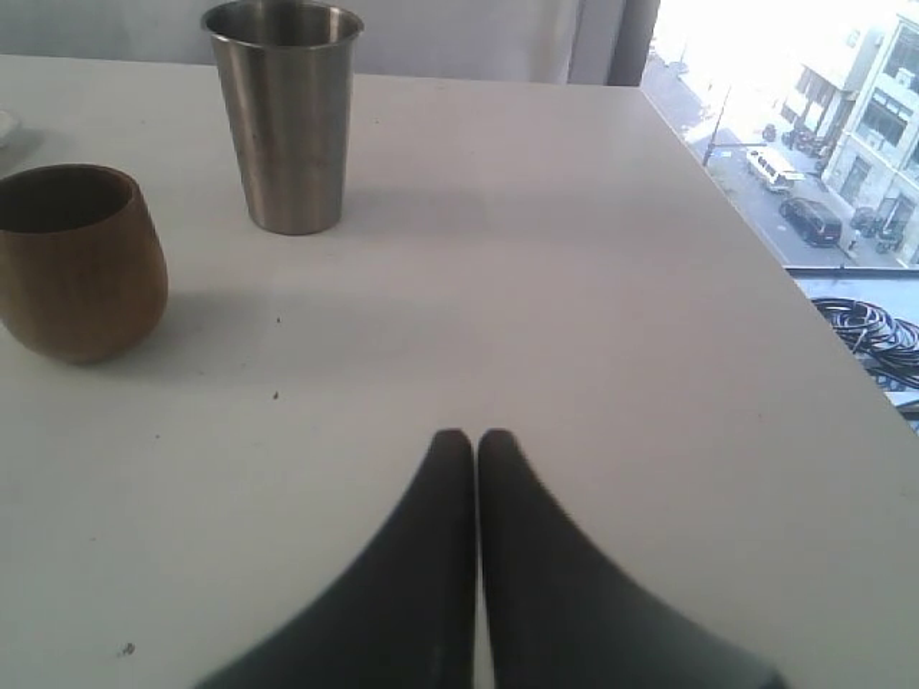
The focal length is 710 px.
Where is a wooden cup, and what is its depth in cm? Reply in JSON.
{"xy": [84, 286], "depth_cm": 31.1}
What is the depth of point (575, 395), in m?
0.36
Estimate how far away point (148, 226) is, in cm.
33.7
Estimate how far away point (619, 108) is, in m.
0.72
